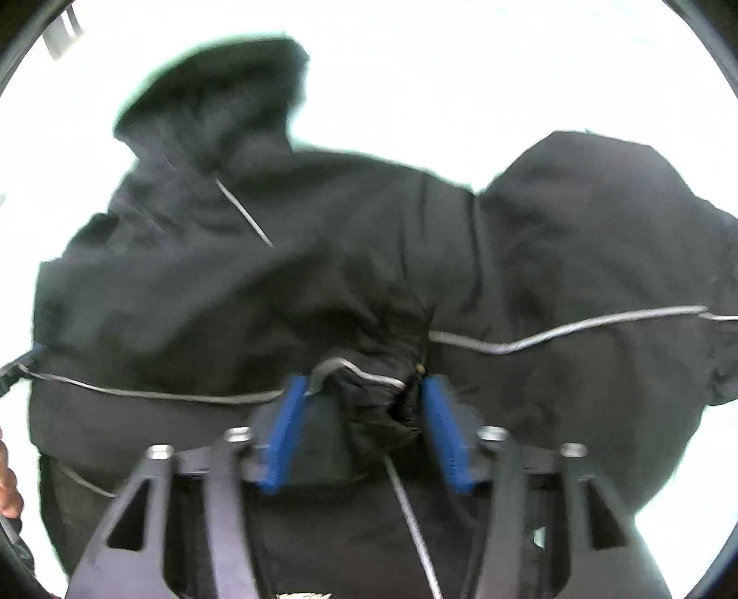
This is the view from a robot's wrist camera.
What depth would a depth sensor at the camera report for the spot at (339,326)?
=> Approximately 18.3 cm
What depth would a depth sensor at the camera report for the spot at (291,91)?
=> Approximately 25.2 cm
What depth would a depth sensor at the camera report for the spot at (183,378)?
=> Approximately 17.6 cm
What depth would a depth sensor at the camera report for the spot at (286,322)?
=> Approximately 18.7 cm
What depth would a depth sensor at the camera report for the spot at (269,343)?
=> Approximately 18.4 cm
What depth would a depth sensor at the camera report for the spot at (278,120)?
=> Approximately 25.8 cm
Quick one: depth of the spot at (348,335)?
=> Approximately 18.1 cm
